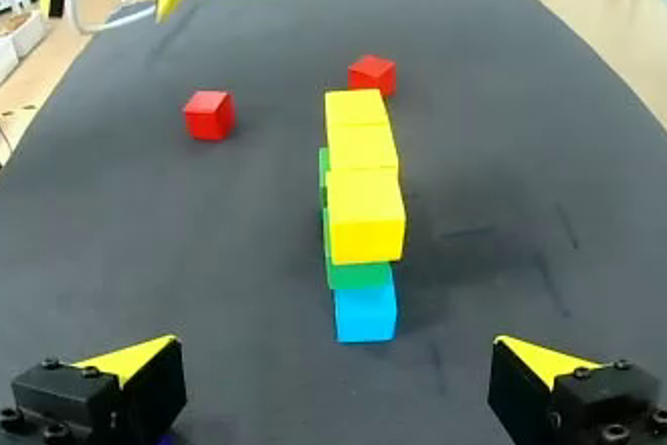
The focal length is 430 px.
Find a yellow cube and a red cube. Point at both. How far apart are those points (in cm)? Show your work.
Yellow cube: at (364, 199), depth ≈ 17.4 cm
Red cube: at (372, 71), depth ≈ 35.7 cm
Gap across the image ≈ 10.8 cm
Depth gap = 35.7 − 17.4 = 18.3 cm
Total distance = √(gap across the image² + depth gap²) = √(10.8² + 18.3²) = 21.2 cm
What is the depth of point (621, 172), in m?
0.304
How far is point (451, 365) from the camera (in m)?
0.208
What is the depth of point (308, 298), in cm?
24.0
